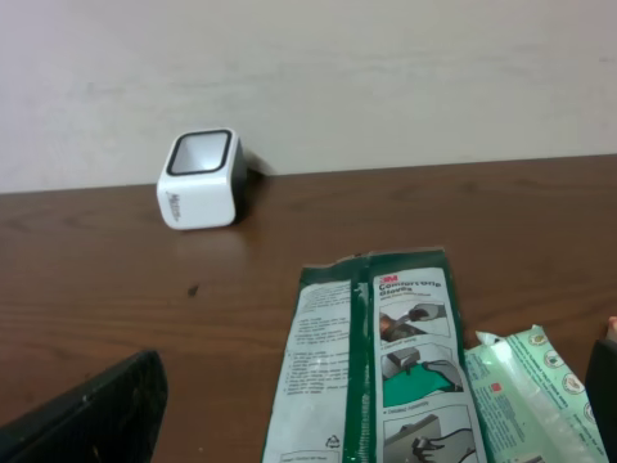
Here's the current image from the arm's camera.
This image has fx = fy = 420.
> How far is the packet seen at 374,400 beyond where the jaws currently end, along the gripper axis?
Something like 12.3 cm.
